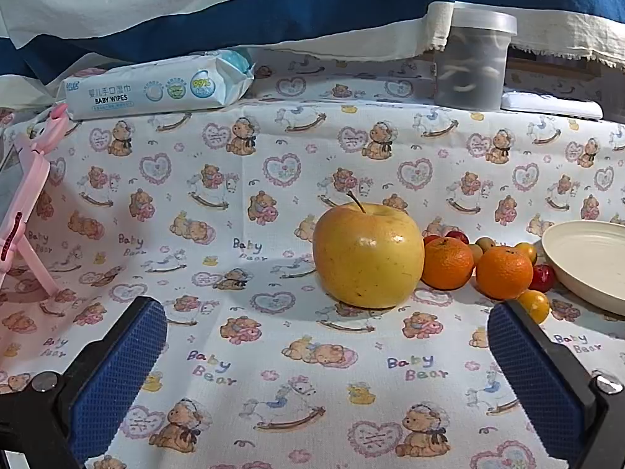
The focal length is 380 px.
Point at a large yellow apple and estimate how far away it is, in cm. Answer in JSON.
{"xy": [365, 247], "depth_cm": 26.7}
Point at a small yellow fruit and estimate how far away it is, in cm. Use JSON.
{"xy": [537, 306], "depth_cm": 24.4}
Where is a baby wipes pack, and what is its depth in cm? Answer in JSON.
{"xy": [214, 79], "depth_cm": 33.7}
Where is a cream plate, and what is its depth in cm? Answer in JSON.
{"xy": [620, 269], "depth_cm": 30.5}
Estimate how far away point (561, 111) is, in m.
0.377
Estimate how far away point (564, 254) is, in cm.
33.8
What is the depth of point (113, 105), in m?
0.337
